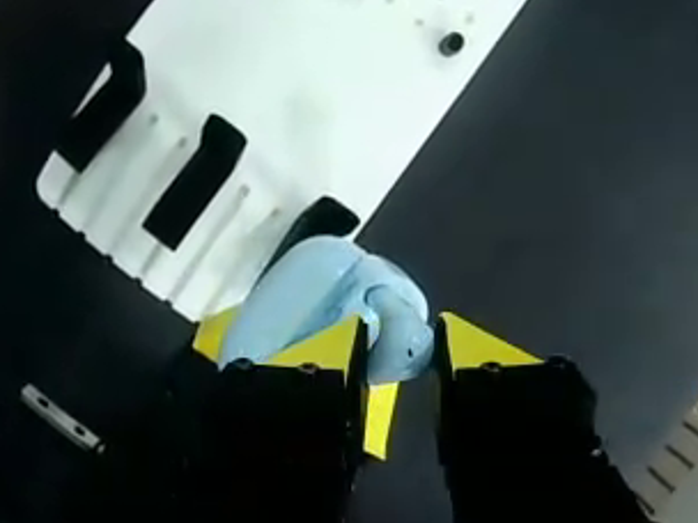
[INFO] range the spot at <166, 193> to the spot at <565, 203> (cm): 22
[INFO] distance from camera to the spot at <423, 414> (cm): 29
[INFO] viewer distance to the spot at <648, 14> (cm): 24
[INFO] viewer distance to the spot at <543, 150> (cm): 25
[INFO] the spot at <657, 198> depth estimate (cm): 27
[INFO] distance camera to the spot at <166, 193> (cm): 22
